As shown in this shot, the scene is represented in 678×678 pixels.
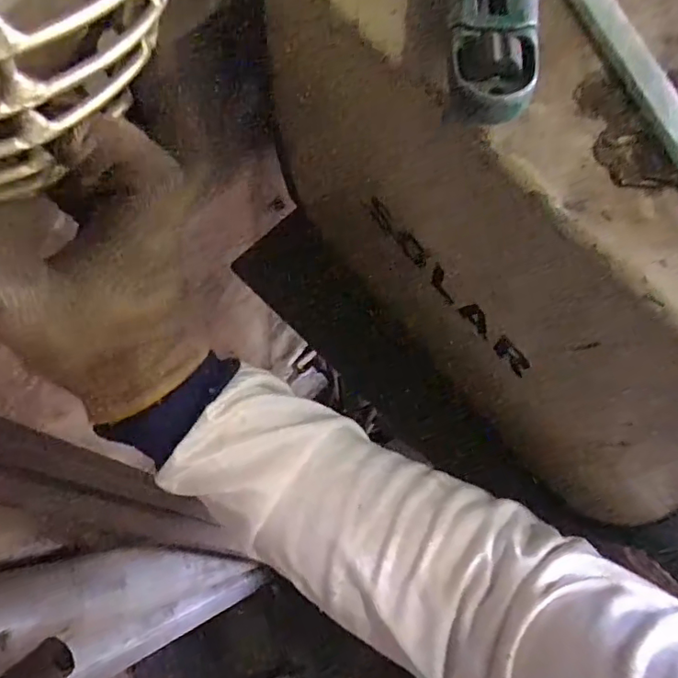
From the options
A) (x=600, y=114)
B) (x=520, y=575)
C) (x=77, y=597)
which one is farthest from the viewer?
(x=77, y=597)

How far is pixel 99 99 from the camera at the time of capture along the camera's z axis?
0.21 m

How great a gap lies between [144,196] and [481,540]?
0.723ft

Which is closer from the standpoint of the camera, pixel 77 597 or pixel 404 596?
pixel 404 596

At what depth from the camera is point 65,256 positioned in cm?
23.5

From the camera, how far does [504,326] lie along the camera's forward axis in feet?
0.91

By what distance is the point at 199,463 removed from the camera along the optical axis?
27.6 centimetres

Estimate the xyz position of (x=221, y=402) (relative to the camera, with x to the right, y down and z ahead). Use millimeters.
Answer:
(-58, 32, 278)

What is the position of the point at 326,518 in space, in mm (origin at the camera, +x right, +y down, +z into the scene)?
(-6, 89, 276)

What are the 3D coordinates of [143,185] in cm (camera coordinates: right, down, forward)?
(-7.7, -6.0, 22.5)

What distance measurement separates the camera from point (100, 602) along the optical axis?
61.3 centimetres

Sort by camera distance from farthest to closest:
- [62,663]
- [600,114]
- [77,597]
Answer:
[77,597] → [62,663] → [600,114]

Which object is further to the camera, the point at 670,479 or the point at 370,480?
the point at 370,480

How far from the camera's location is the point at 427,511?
0.908 ft

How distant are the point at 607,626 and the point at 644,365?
11.3 centimetres

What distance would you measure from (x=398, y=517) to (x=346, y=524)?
0.03 metres

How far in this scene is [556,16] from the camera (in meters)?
0.22

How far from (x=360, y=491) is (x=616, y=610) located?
12.4 centimetres

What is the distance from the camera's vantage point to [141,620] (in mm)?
779

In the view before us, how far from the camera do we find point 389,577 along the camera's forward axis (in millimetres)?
273

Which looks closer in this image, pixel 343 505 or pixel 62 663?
pixel 343 505
